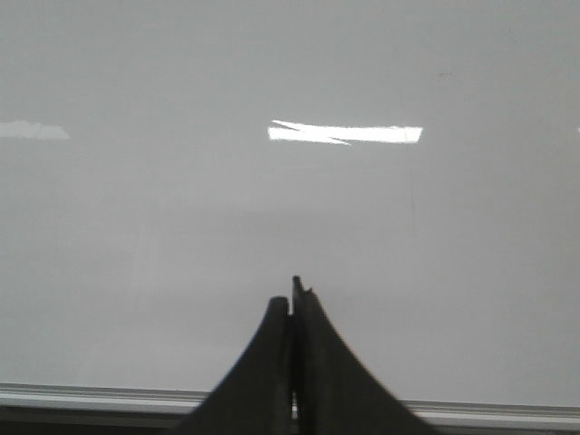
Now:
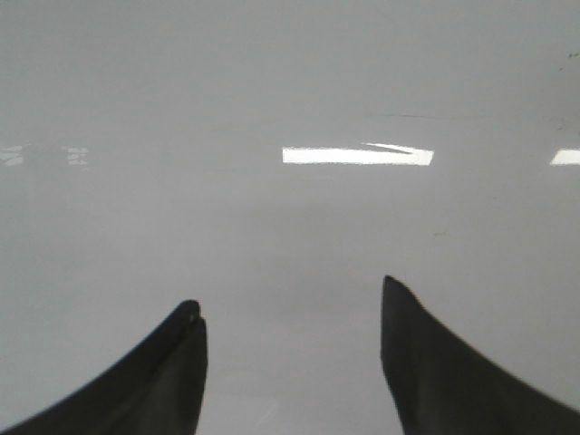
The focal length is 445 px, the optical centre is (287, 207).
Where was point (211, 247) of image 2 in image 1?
[177, 96]
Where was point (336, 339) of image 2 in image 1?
[324, 203]
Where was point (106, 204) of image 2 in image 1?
[51, 44]
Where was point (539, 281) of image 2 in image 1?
[560, 128]
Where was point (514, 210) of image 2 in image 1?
[533, 44]
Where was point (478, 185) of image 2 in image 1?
[492, 13]
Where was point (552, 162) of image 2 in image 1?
out of view
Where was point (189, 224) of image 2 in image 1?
[151, 67]
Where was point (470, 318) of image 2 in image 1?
[479, 174]
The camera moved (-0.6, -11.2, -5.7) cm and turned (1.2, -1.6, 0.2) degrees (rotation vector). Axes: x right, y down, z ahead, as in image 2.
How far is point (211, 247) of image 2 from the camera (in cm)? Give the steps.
Match in image 1: (177, 96)
Lens distortion: small
With the camera's turn undone = (177, 96) rotated by (-1.2, 1.6, -0.2) degrees = (190, 107)
Disparity in y = 107 - 247 = -140 px
Pixels from centre = 107 - 207 = -100 px
Depth = (focal length * move down - pixels from centre * move ahead) / disparity = (445 * (-11.2) - (-100) * (-5.7)) / (-140) = (-4984 - 570) / (-140) = -5554 / (-140) = 39.7 cm
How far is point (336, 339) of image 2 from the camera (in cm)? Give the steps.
Match in image 1: (324, 203)
Lens distortion: small
With the camera's turn undone = (324, 203) rotated by (-1.2, 1.6, -0.2) degrees = (337, 212)
Disparity in y = 212 - 339 = -127 px
Pixels from centre = 212 - 207 = 5 px
Depth = (focal length * move down - pixels from centre * move ahead) / disparity = (445 * (-11.2) - 5 * (-5.7)) / (-127) = (-4984 - (-28.5)) / (-127) = -4955.5 / (-127) = 39.0 cm
